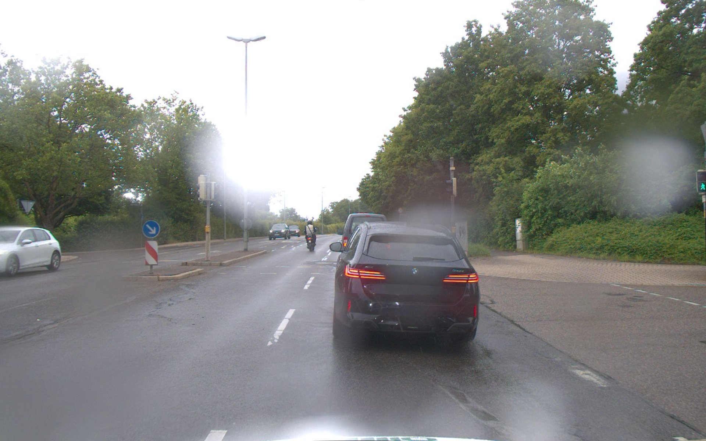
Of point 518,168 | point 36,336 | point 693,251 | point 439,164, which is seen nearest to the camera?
point 36,336

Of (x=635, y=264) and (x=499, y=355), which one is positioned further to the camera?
(x=635, y=264)

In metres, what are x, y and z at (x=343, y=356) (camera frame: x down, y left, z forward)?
(1.48, 0.17, 6.62)

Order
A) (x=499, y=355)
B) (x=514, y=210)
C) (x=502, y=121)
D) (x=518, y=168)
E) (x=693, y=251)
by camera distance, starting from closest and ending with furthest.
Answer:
(x=499, y=355)
(x=693, y=251)
(x=514, y=210)
(x=518, y=168)
(x=502, y=121)

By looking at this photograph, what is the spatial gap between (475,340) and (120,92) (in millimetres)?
43114

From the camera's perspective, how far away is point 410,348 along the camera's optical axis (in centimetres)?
662

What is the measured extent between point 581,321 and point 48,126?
4578 cm

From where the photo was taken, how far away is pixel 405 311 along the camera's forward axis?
6.69 m

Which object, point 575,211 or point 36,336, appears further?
point 575,211

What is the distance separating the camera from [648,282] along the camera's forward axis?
1552 centimetres

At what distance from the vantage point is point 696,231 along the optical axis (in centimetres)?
2164

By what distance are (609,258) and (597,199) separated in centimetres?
329

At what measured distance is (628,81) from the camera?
28.1 metres

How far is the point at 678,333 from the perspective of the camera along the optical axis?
8.35m

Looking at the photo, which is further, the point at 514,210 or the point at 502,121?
the point at 502,121

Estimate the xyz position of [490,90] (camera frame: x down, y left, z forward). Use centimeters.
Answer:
(-730, -799, 3604)

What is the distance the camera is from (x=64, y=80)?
46.9m

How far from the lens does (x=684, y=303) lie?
37.6 feet

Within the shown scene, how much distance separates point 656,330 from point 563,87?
2877cm

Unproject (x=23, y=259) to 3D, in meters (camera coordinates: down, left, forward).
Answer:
(1.25, 10.23, 18.12)

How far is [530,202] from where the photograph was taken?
26.5 metres

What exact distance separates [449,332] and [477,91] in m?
34.1

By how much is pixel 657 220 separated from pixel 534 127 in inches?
489
